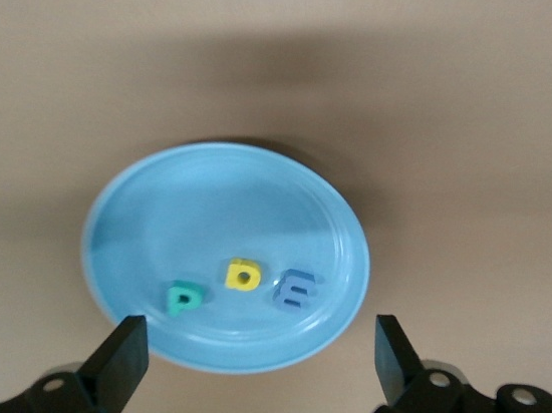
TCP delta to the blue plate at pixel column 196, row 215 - 0.055 metres to the left, 0.025 metres up and 0.116 metres forward.
